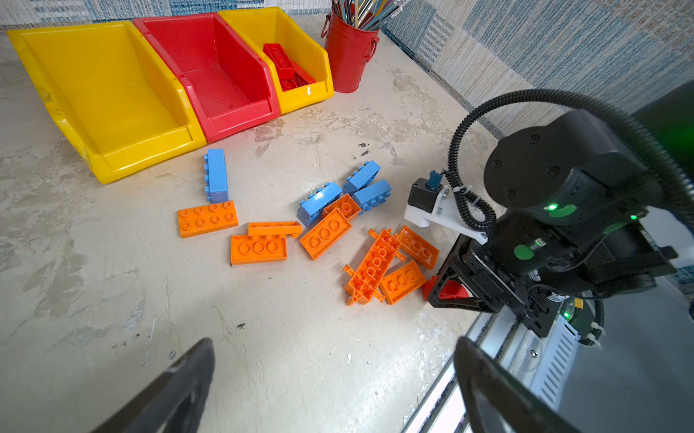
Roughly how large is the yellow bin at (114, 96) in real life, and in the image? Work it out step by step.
Physical size ≈ 18.7 cm
Opposite edges: (76, 25), (150, 165)
Size in the image = sqrt((150 - 76)^2 + (165 - 25)^2) = 158 px
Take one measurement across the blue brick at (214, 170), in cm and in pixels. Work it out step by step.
Physical size ≈ 6.7 cm
Opposite edges: (213, 149), (217, 202)
Size in the image = sqrt((217 - 213)^2 + (202 - 149)^2) = 53 px
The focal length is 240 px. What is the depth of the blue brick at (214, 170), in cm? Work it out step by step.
Depth = focal length * physical size / size in the image = 240 * 6.7 / 53 = 30.3 cm
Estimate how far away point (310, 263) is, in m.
0.32
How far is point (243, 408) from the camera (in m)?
0.23
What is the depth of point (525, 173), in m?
0.17
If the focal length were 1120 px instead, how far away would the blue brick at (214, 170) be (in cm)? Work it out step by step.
Depth = focal length * physical size / size in the image = 1120 * 6.7 / 53 = 141.6 cm
